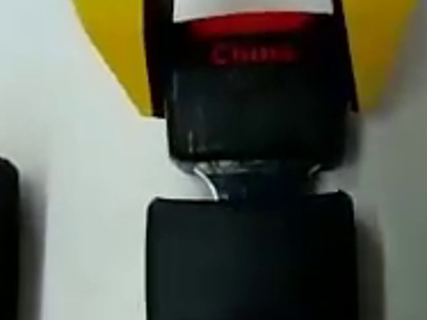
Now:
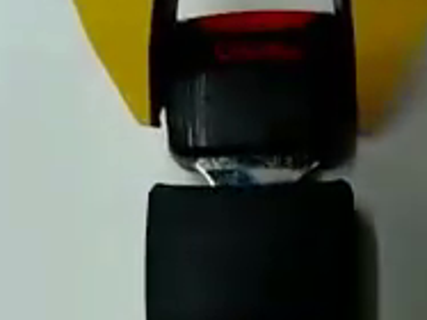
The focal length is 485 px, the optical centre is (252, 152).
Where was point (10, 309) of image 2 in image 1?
out of view
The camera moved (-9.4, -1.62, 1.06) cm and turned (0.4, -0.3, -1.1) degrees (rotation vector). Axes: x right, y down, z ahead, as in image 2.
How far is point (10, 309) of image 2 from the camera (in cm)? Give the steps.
Match in image 1: out of view, so can't triangulate
Depth ≈ 14.3 cm
